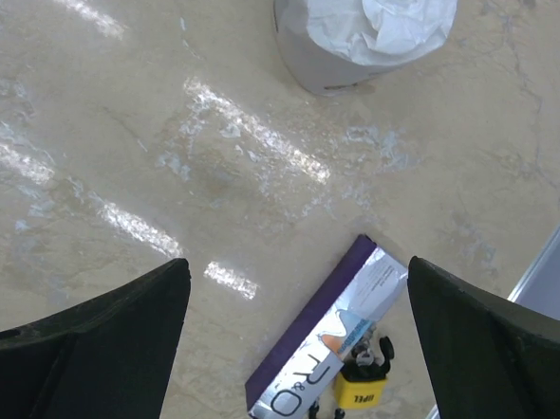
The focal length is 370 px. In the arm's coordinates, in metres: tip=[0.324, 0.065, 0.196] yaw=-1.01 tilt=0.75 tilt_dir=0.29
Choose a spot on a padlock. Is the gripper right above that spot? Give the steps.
Padlock: at (361, 384)
Spot straight below the gripper: (249, 207)
Error right in the picture: about 0.100 m
Error up in the picture: about -0.170 m
Picture right, in the arm's axes = (cos(yaw), sin(yaw)) = (cos(-1.01), sin(-1.01)) = (0.532, -0.847)
Picture up, in the arm's axes = (-sin(yaw), cos(yaw)) = (0.847, 0.532)
Move = error right * picture right + error up * picture up = 0.100 * (0.532, -0.847) + (-0.170) * (0.847, 0.532) = (-0.091, -0.175) m
Target = tip + move = (0.324, 0.065) + (-0.091, -0.175) = (0.233, -0.110) m
Length of the move = sqrt((-0.091)^2 + (-0.175)^2) = 0.197 m
Lined up (within 0.02 m)? 0.197 >= 0.02, so no
